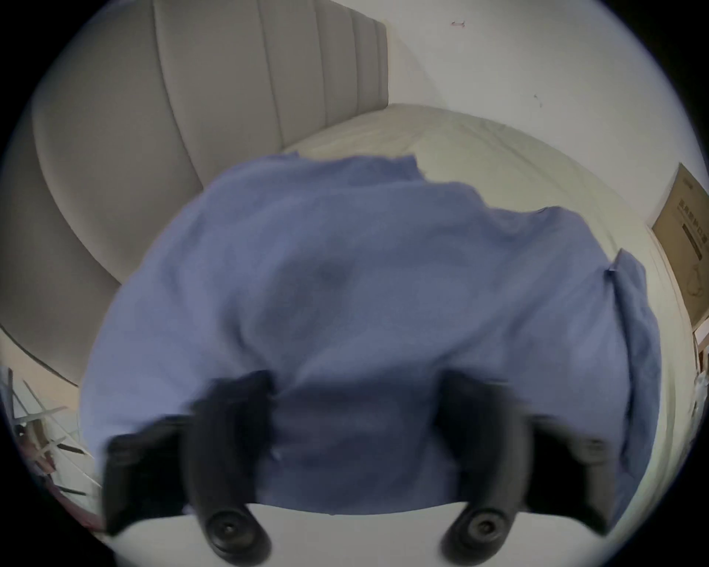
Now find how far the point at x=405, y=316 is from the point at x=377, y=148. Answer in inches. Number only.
9.8
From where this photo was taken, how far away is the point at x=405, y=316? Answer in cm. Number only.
13.6
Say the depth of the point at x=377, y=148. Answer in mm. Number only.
260
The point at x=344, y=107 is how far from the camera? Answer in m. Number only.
0.387
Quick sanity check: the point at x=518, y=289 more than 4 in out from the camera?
yes
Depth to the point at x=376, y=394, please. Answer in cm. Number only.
11.3
